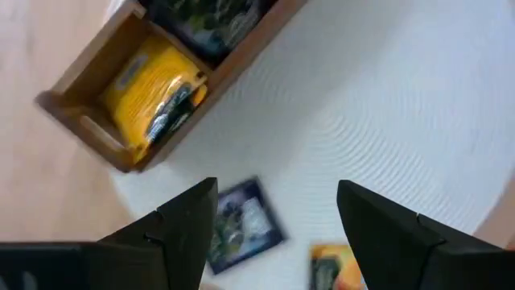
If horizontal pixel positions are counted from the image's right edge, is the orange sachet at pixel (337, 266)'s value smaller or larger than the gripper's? Smaller.
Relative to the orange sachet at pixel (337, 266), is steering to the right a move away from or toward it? Toward.
